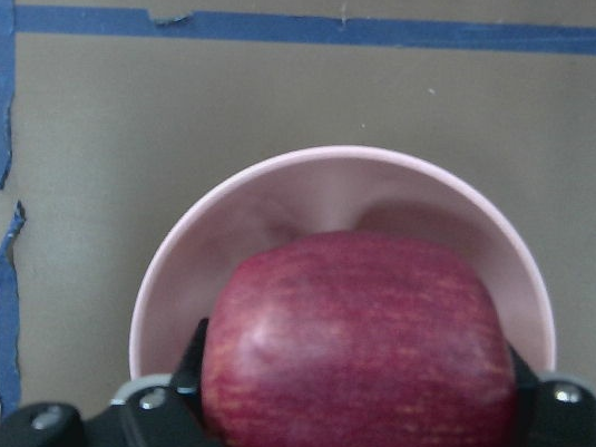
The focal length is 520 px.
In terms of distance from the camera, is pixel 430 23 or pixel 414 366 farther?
pixel 430 23

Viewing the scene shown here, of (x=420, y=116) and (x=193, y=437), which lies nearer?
(x=193, y=437)

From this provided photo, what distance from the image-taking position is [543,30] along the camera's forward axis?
0.612 feet

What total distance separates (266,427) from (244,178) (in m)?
0.070

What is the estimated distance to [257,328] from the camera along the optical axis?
107 millimetres

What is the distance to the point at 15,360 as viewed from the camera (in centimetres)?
20.6

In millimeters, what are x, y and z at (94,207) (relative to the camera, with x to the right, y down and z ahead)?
(-77, -6, 198)

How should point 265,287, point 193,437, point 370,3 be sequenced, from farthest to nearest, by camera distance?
point 370,3 → point 265,287 → point 193,437

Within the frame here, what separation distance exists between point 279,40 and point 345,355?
128 mm

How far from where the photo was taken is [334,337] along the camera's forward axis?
0.339ft

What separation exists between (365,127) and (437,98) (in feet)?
0.092

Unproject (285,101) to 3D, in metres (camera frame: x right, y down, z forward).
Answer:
(-0.004, -0.045, 0.192)

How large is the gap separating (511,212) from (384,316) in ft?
0.366

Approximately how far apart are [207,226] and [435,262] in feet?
0.225

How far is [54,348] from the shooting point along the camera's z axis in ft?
0.673

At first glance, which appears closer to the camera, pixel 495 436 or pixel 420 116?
pixel 495 436

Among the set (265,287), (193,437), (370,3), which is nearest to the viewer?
(193,437)

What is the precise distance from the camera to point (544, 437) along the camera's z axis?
0.088m

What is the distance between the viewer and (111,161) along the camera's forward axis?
0.196 metres

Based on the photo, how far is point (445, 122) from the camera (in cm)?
19.1

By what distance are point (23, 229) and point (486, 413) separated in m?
0.175

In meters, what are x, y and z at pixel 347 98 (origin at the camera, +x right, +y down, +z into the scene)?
(0.018, -0.046, 0.191)

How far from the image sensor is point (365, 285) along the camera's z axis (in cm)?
10.9
